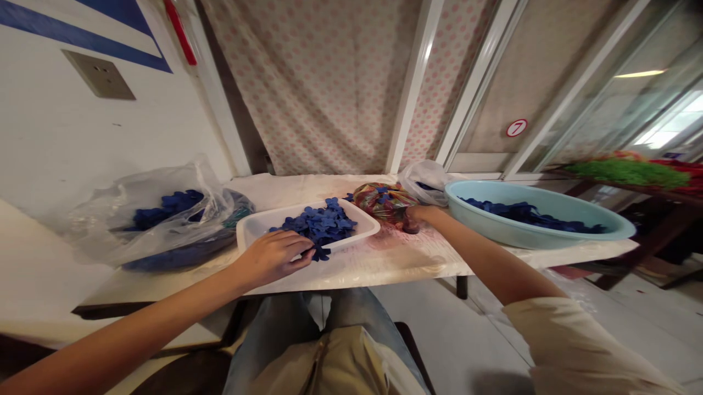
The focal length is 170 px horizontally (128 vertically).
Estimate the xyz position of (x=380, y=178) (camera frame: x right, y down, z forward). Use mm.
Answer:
(188, -133, 895)

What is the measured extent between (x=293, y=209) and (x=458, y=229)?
0.385 m

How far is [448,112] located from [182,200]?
120.7 centimetres

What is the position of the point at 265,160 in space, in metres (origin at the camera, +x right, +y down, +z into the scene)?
(-0.417, -0.264, 0.906)

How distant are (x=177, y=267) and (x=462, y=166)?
247.6cm

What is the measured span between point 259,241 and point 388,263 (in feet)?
0.872

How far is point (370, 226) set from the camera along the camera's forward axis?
0.403 metres

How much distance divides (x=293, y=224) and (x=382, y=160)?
76.2cm

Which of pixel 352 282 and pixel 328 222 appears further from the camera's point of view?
pixel 328 222

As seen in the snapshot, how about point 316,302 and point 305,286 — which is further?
point 316,302

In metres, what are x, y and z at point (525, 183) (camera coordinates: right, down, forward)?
(1.251, -0.136, 1.187)

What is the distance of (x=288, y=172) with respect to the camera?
3.368 feet

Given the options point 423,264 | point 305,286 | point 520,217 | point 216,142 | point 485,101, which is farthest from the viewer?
point 485,101

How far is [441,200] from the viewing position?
56.6 centimetres

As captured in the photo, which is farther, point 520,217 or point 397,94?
point 397,94

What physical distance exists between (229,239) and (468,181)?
0.683 m

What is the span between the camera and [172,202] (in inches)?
18.06

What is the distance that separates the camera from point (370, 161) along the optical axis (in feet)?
3.258

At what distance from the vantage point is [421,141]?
97.5 cm

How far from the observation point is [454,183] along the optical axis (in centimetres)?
53.4

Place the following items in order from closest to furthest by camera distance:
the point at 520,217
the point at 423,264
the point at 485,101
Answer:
the point at 423,264, the point at 520,217, the point at 485,101

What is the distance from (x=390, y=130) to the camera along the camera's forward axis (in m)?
0.891

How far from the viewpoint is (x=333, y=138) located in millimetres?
935
